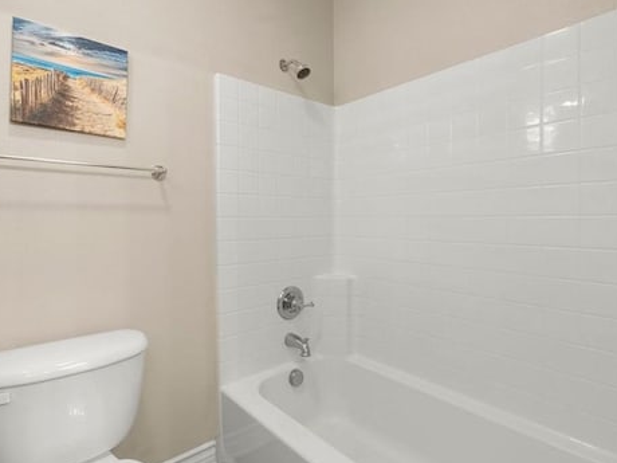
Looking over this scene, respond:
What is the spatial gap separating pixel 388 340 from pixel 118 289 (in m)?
1.23

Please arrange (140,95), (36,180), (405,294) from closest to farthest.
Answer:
(36,180) → (140,95) → (405,294)

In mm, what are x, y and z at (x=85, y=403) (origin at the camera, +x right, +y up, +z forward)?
(-671, -513, 1080)

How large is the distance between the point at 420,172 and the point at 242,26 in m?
1.07

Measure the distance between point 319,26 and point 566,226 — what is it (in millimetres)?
1577

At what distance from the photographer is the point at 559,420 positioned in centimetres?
126

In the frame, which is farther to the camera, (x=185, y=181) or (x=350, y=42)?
(x=350, y=42)

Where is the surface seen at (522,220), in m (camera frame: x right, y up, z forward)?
(0.77, 0.04, 1.30)

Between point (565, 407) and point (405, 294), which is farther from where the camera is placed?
point (405, 294)

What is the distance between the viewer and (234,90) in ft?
5.20

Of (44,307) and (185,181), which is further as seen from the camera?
(185,181)

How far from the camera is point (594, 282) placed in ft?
3.80

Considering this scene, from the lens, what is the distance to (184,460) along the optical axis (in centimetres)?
150

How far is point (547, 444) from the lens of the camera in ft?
4.04

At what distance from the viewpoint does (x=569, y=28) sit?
1.17 metres

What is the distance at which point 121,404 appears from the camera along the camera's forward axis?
1.16 m

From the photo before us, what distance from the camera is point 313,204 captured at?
1.91m

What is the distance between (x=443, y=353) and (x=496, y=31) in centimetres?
132

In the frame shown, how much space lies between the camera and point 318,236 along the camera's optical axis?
1.94 metres

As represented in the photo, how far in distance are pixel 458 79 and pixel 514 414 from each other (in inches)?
51.7

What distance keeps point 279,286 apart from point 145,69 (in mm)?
1114

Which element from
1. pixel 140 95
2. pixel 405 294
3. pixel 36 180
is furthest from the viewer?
pixel 405 294

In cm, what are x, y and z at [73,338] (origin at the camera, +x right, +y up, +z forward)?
(-79, -36, 120)
